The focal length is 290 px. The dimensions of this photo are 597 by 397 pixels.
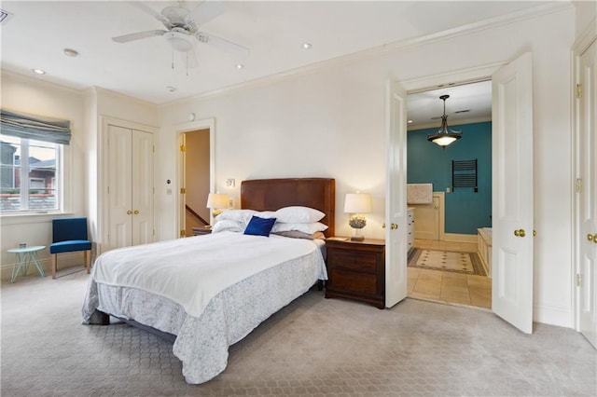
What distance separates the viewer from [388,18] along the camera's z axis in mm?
2812

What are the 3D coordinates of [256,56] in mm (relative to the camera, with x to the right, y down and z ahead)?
(-533, -1788, 3592)

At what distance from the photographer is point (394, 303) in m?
3.03

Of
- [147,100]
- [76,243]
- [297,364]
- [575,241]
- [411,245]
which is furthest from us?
[411,245]

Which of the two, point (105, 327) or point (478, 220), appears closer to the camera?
point (105, 327)

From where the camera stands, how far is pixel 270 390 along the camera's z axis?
1.76 m

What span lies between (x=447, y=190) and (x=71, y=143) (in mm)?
7673

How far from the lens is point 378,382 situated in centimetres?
183

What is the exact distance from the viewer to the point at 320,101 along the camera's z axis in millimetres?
3895

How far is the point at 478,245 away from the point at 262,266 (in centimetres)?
513

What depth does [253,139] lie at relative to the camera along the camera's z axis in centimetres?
450

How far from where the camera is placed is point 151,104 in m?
5.48

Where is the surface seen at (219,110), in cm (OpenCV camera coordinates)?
(-134, -150, 486)

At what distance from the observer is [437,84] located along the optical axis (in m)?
3.15

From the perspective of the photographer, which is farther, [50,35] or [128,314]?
[50,35]

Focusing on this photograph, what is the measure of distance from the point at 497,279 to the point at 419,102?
358 cm

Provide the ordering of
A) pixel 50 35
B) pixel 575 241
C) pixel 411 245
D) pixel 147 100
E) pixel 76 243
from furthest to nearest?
pixel 411 245 → pixel 147 100 → pixel 76 243 → pixel 50 35 → pixel 575 241

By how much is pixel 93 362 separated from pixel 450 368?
98.7 inches

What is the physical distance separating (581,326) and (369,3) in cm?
337

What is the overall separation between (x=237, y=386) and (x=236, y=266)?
77 centimetres

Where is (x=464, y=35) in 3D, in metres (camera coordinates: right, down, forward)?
(1.74, -1.71, 3.01)

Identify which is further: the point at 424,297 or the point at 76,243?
the point at 76,243

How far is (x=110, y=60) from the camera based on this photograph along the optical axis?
3676mm
